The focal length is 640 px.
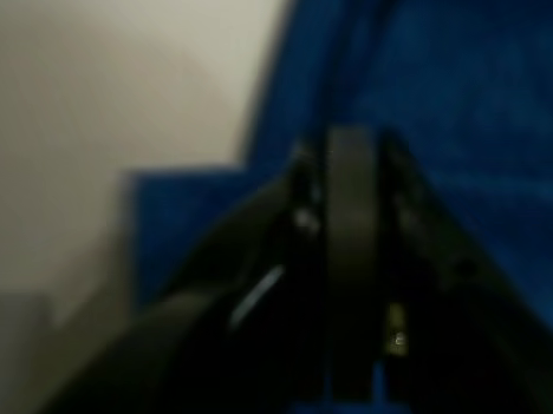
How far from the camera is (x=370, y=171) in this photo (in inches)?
4.17

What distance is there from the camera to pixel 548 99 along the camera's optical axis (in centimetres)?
13.8

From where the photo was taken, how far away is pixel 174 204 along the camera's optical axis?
0.143 meters

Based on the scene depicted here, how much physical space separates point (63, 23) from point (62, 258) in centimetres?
5.3

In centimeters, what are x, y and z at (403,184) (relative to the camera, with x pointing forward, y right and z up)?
(9.8, 2.0, 0.3)

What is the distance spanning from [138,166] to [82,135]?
1.5 cm

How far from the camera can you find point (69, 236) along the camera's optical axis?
0.150 m

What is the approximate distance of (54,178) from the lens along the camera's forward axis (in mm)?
150

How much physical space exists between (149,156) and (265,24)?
3.9cm

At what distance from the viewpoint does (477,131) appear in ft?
0.461

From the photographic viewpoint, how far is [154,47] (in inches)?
5.82

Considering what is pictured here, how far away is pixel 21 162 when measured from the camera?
0.151m

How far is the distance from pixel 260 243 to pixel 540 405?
0.043 m

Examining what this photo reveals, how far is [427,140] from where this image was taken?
0.467ft

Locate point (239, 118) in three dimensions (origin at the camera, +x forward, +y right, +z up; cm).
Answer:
(14.6, -0.8, 2.0)

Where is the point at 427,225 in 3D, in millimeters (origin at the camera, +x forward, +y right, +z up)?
(89, 22, -3)
